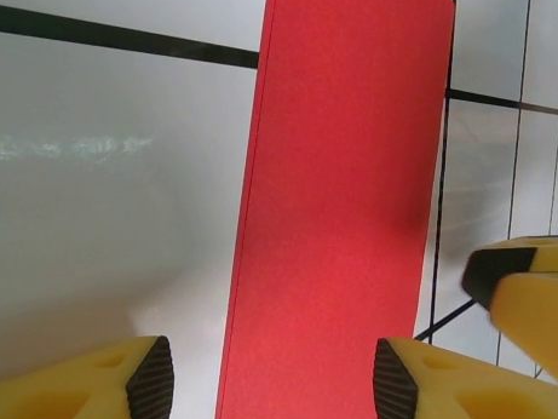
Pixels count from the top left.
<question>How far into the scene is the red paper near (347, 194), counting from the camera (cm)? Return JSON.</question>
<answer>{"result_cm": 14.6}</answer>
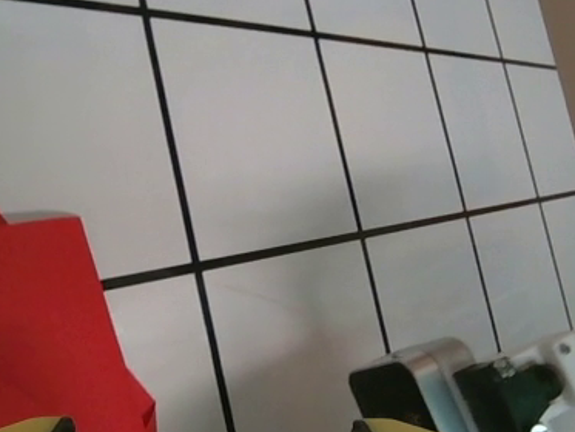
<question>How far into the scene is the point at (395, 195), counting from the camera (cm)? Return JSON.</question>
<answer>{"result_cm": 32.4}</answer>
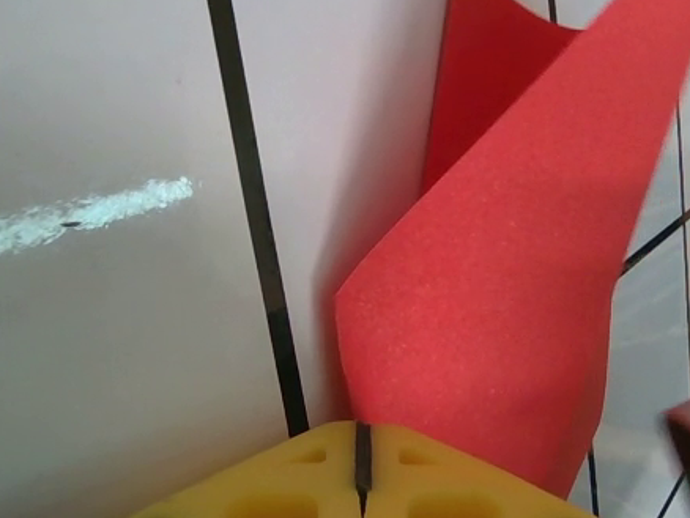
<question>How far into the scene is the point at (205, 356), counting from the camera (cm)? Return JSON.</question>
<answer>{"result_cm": 8.2}</answer>
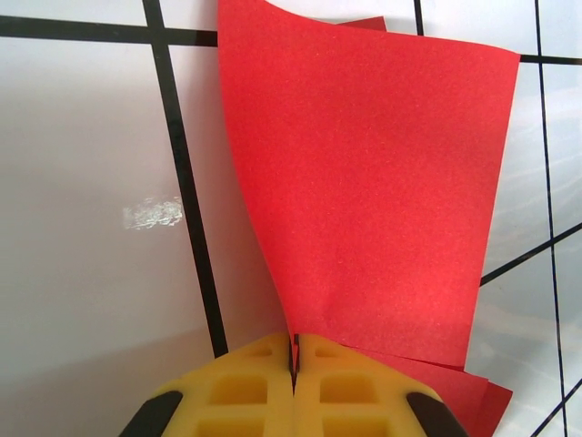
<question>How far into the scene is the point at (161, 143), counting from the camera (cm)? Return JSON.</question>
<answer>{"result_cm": 8.6}</answer>
